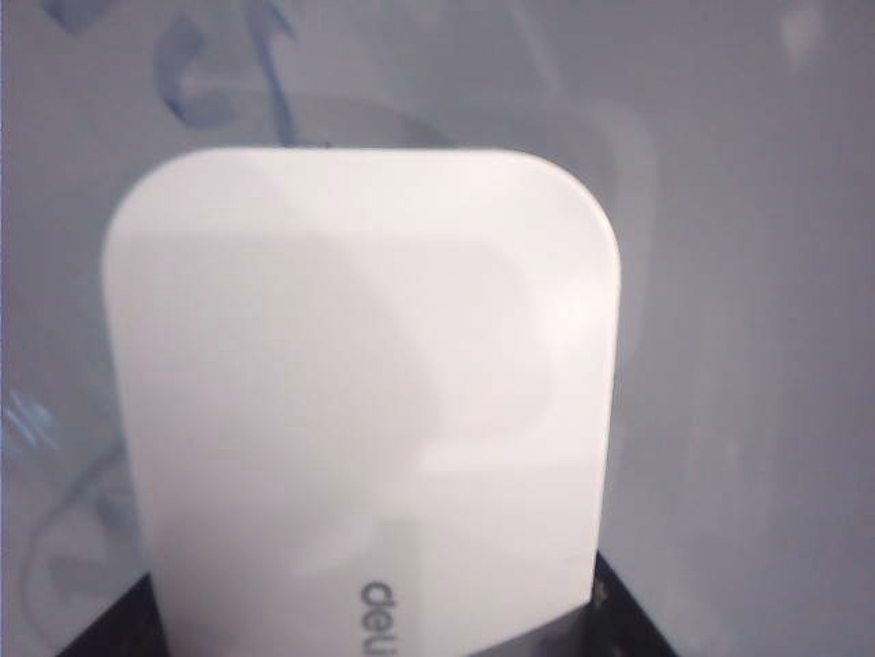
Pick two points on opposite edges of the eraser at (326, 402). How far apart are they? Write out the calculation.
Actual span ≈ 6.6 cm
Edges: (119, 402), (610, 402)
Span in the image = 610 - 119 = 491 px
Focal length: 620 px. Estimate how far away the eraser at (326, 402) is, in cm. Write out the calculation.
Distance from the camera = focal length · actual span / span in the image = 620 · 6.6 / 491 = 8.3 cm
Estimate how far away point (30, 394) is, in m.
0.182
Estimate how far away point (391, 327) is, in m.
0.081
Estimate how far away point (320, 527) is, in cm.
8.6
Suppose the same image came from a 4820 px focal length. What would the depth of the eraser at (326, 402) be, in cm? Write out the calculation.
Distance from the camera = focal length · actual span / span in the image = 4820 · 6.6 / 491 = 64.8 cm
